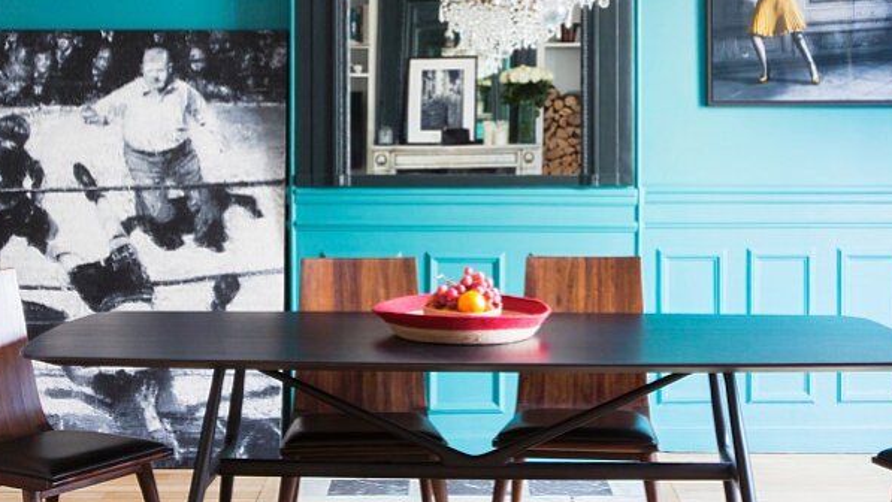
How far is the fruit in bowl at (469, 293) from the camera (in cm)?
355.7
